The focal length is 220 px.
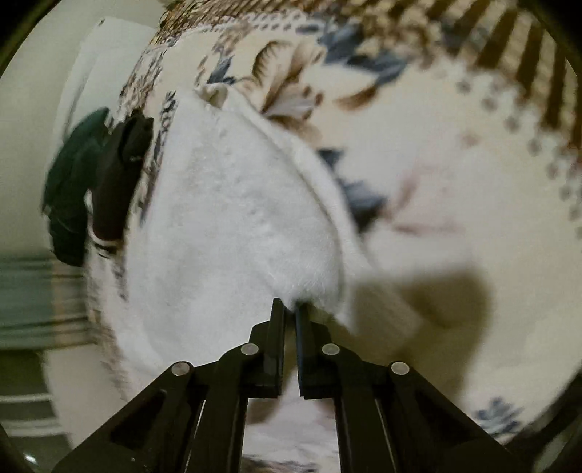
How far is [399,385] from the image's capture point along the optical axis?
2.18 inches

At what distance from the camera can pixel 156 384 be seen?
5.7 centimetres

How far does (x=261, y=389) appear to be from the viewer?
0.067m

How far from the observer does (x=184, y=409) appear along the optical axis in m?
0.049

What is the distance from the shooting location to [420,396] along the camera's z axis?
51mm
